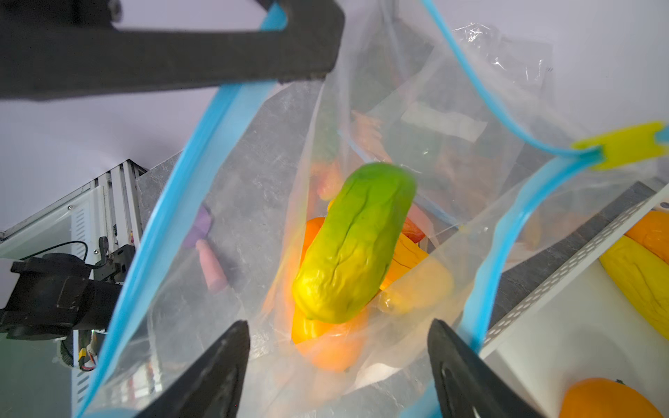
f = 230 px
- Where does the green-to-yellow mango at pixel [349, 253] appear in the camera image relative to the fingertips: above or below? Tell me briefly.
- The green-to-yellow mango at pixel [349, 253] appears above the fingertips in the camera image.
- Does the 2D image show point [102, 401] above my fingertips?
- No.
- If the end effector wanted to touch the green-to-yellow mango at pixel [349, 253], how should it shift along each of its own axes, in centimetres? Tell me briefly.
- The move is 0.7cm right, 0.3cm up and 4.8cm forward.
